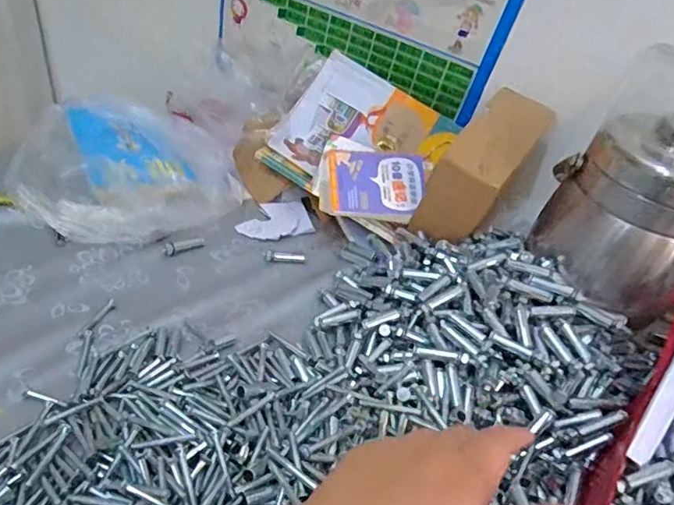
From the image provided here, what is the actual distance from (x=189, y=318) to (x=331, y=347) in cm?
15.4

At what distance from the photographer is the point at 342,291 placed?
0.622 meters

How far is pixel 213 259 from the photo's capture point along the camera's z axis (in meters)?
0.637

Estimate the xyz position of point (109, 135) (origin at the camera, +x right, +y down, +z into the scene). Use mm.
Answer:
(-331, -170, 748)

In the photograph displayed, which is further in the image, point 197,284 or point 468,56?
point 468,56

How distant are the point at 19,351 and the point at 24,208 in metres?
0.222

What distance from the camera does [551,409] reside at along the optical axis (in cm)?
50.5

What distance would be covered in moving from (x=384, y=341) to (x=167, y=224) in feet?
0.974

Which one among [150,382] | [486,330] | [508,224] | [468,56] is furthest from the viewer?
[468,56]

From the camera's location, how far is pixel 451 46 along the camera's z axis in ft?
2.568

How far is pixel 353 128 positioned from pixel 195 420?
0.500 m

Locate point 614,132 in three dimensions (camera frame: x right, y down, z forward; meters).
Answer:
(0.268, -0.115, 0.591)

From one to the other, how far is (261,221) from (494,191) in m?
0.280

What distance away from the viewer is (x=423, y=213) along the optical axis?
2.213 feet

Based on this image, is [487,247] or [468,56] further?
[468,56]

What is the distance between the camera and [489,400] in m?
0.509

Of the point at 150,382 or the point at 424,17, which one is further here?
the point at 424,17

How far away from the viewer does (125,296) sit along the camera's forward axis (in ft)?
1.798

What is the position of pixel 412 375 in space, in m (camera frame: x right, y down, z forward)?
(0.070, 0.119, 0.513)

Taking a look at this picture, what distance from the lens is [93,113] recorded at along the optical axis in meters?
0.740

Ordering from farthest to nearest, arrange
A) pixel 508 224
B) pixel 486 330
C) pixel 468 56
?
pixel 468 56 > pixel 508 224 > pixel 486 330

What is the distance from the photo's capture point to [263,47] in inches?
36.15

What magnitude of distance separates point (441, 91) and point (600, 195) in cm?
30.9
